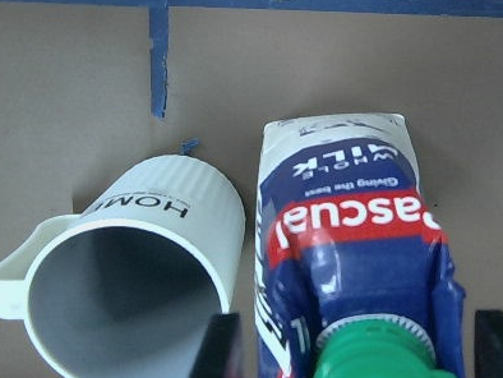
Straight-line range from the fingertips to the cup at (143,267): twenty centimetres.
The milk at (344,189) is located four centimetres from the end effector's fingertips.
